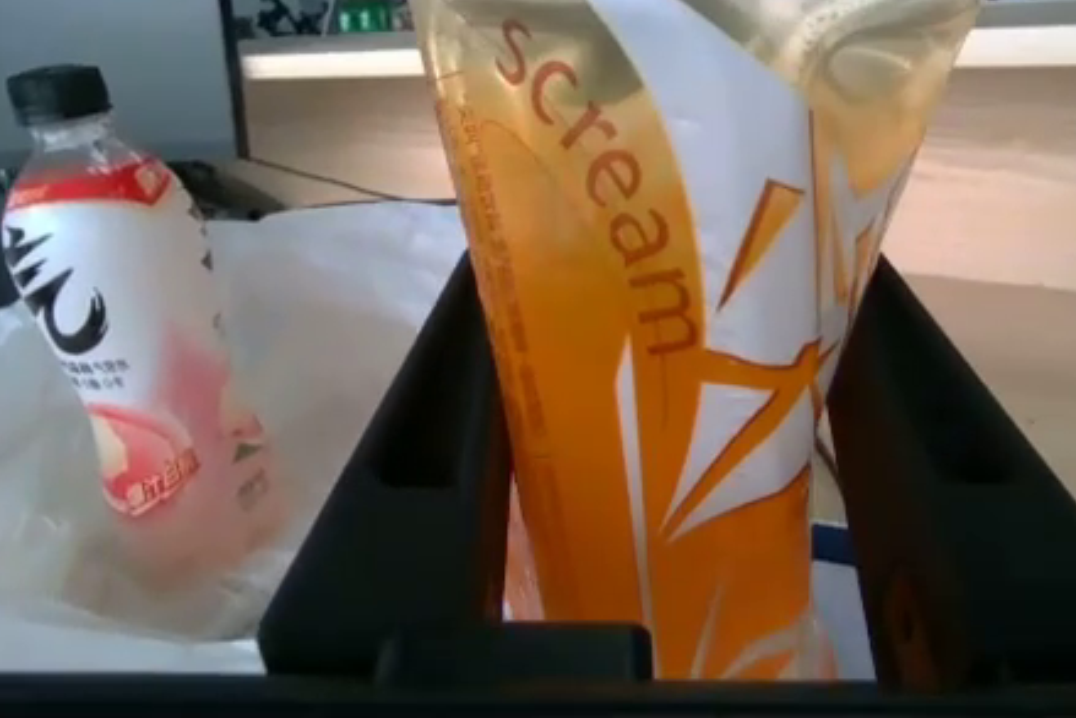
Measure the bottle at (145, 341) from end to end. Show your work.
Physical size ~ 21.1 cm
Edge pixels: (32, 71), (237, 559)
Size in pixels = sqrt((237 - 32)**2 + (559 - 71)**2) = 529 px
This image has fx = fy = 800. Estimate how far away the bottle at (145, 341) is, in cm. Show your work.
Depth = focal length * physical size / size in pixels = 800 * 21.1 / 529 = 31.9 cm
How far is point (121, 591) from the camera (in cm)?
33.1
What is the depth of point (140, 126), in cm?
66.1
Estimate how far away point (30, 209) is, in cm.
28.5
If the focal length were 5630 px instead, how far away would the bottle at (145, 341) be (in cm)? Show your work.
Depth = focal length * physical size / size in pixels = 5630 * 21.1 / 529 = 224.6 cm
